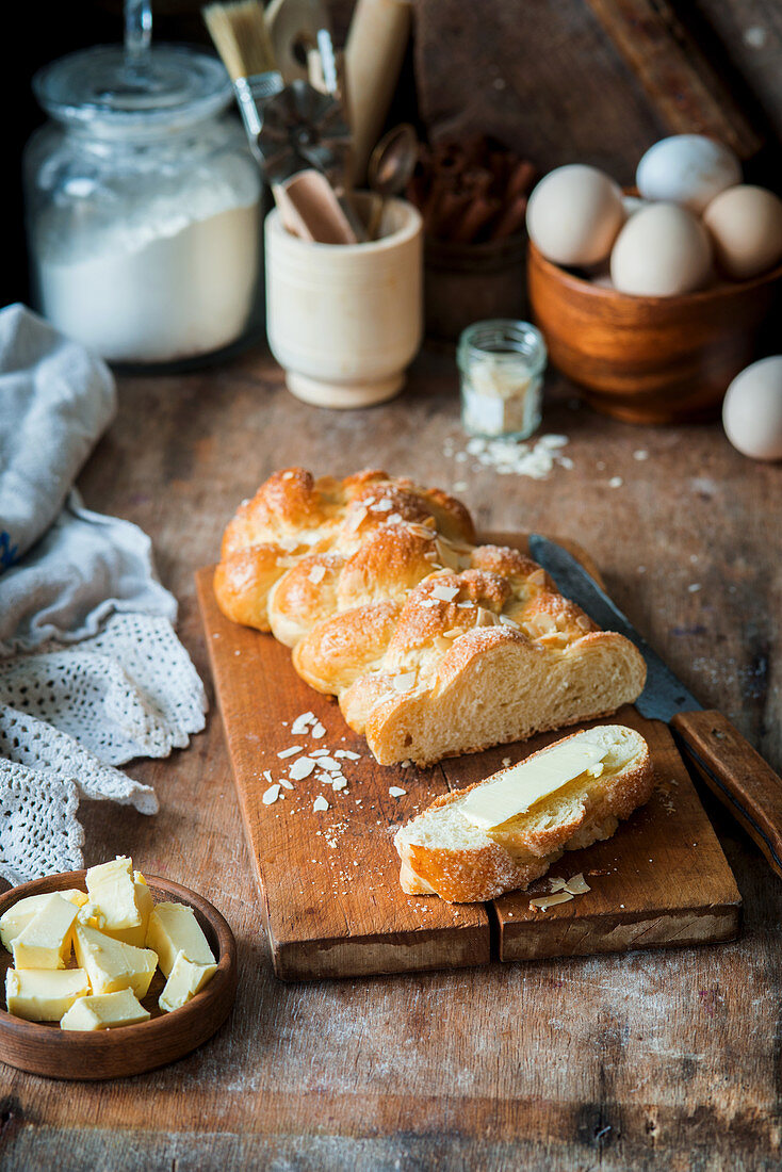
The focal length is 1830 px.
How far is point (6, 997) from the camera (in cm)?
71.3
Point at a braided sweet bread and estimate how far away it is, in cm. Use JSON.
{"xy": [416, 616], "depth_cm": 81.9}
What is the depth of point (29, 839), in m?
0.78
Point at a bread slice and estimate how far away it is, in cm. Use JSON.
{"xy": [525, 832], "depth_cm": 74.8}
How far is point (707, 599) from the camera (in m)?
0.94
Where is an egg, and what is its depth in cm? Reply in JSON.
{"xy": [662, 254], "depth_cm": 97.9}
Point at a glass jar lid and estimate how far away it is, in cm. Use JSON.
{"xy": [134, 90], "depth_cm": 105.6}
